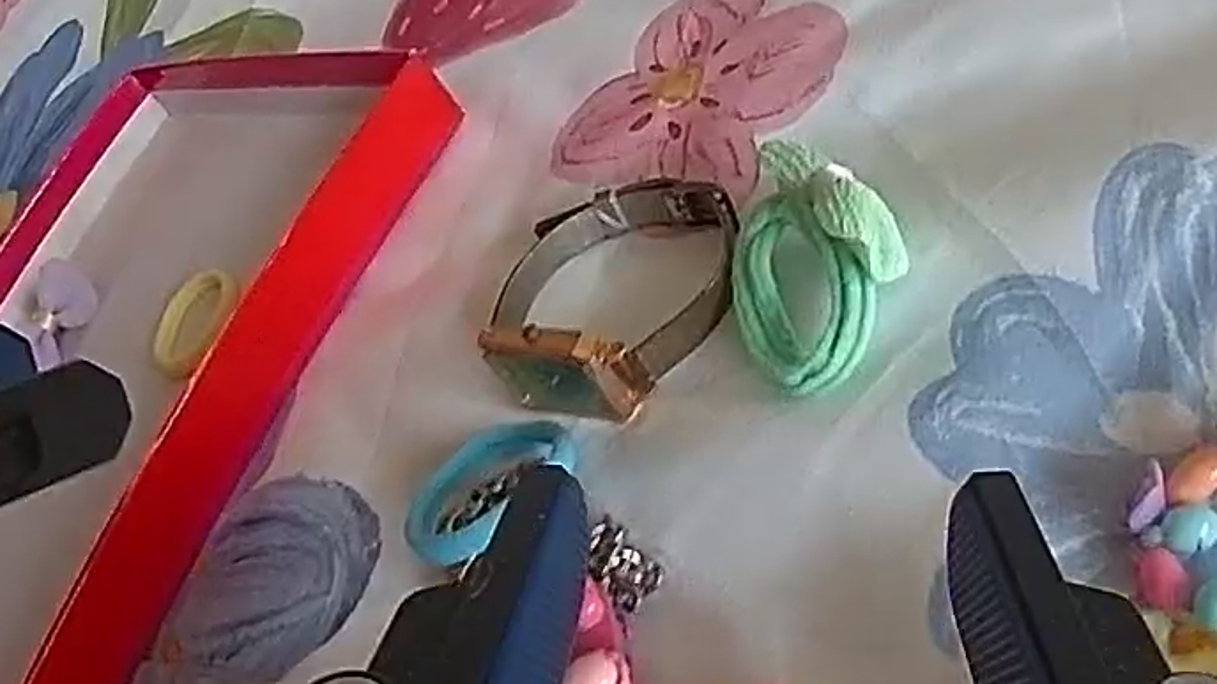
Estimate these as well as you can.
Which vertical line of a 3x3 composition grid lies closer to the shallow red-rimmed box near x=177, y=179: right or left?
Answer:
left
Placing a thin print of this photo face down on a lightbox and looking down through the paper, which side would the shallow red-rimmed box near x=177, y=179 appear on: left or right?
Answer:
right
